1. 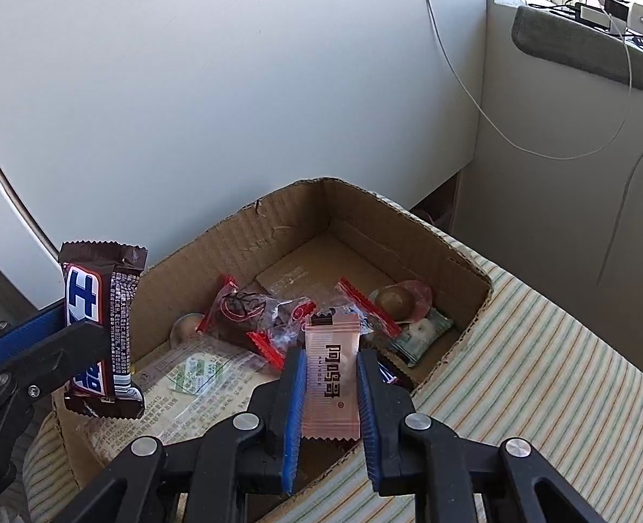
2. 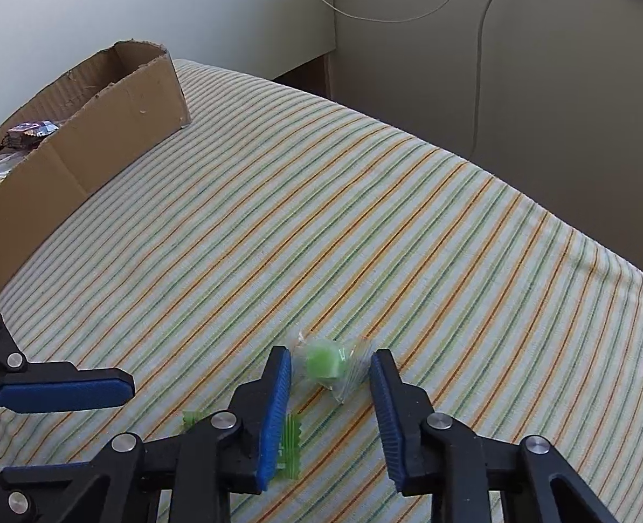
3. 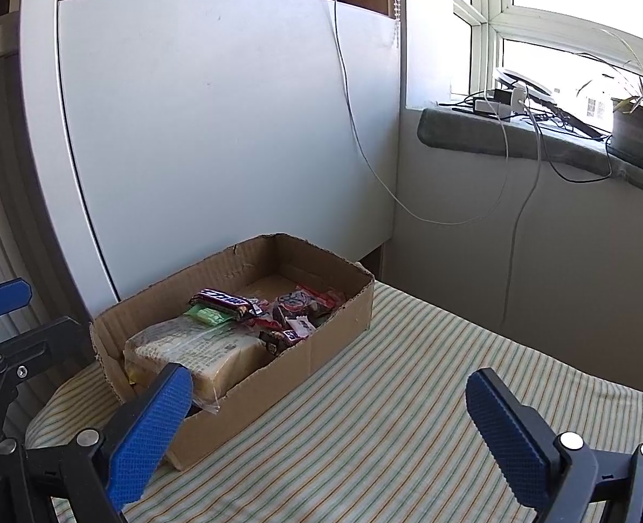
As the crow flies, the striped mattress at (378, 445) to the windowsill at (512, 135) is 57.1 cm.
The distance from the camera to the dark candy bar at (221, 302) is 30.3 cm.
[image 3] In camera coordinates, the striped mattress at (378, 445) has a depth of 23.6 cm.
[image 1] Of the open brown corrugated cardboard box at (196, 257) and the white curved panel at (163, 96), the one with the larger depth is the open brown corrugated cardboard box.
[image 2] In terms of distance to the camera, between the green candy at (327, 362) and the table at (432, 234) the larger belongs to the table.
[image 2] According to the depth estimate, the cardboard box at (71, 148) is 16.0 cm from the camera.
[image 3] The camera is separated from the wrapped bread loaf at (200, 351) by 23.1 cm.
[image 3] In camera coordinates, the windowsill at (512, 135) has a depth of 51.6 cm.
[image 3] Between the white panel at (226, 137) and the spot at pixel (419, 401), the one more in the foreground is the spot at pixel (419, 401).
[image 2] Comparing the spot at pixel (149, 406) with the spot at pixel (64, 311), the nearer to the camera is the spot at pixel (149, 406).
